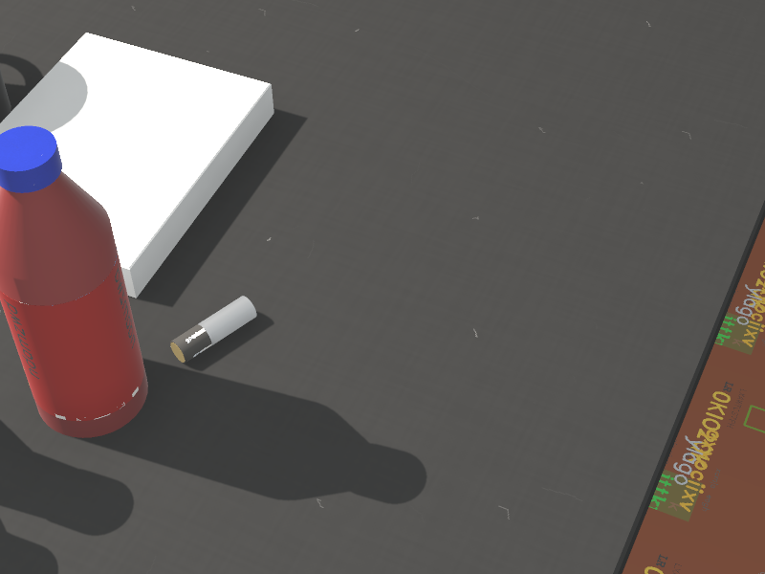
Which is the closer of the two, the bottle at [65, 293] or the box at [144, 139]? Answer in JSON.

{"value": "bottle"}

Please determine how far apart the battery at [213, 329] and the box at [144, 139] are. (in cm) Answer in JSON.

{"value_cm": 15.3}

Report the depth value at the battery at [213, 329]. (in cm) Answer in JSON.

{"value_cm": 72.8}

